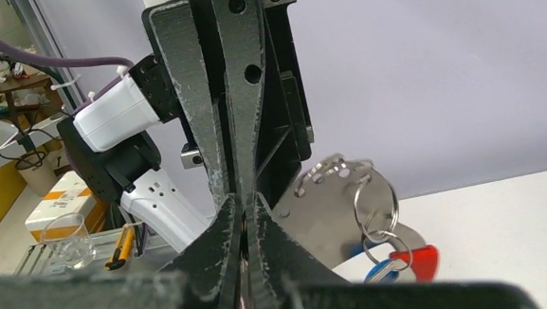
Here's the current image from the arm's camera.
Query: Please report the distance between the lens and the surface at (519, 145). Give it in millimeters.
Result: Close to 827 millimeters.
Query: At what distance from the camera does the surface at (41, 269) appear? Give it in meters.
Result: 0.835 meters.
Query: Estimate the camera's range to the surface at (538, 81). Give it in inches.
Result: Maybe 29.9 inches.
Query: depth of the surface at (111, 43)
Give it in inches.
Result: I'd estimate 26.2 inches.
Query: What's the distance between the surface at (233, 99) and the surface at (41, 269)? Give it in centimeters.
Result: They're about 84.8 centimeters apart.
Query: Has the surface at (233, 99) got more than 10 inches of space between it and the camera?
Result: Nope
